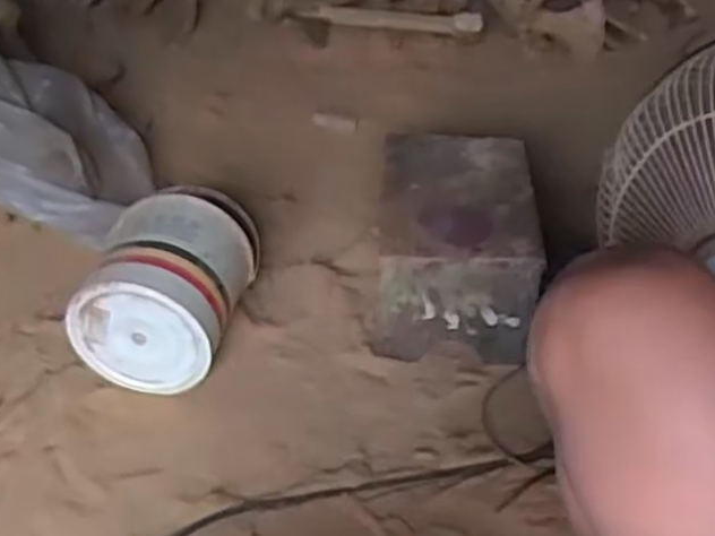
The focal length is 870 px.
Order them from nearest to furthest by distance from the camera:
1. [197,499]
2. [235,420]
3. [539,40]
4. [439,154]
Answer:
[197,499] → [235,420] → [439,154] → [539,40]

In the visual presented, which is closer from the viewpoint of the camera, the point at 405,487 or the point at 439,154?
the point at 405,487

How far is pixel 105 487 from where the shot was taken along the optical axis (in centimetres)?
92.5

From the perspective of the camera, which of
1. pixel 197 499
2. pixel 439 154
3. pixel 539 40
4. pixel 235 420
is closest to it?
pixel 197 499

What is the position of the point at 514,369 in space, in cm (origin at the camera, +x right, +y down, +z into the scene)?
(19.8, 12.8, 111.4)

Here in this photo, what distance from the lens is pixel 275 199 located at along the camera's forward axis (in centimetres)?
136.4

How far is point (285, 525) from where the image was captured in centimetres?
90.4

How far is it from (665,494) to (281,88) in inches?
50.18

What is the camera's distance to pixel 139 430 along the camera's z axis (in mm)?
999

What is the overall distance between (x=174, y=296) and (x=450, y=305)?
329mm

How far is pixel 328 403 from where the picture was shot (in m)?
1.06

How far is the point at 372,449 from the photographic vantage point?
99.3 centimetres

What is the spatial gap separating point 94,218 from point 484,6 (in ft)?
3.01

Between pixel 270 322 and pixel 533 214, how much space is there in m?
0.37

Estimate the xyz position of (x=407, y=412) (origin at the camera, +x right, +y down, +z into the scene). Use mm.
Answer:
(60, 172, 1042)

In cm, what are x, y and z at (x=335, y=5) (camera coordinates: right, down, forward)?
(-4.2, -50.1, 166.3)

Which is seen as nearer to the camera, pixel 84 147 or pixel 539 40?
pixel 84 147

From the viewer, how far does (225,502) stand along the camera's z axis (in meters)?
0.91

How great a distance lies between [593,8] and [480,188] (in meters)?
0.83

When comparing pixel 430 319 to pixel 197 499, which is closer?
pixel 197 499

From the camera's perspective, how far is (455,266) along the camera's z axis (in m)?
1.03

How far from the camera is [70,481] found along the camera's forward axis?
926mm

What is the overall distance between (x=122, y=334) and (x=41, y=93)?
45.3cm
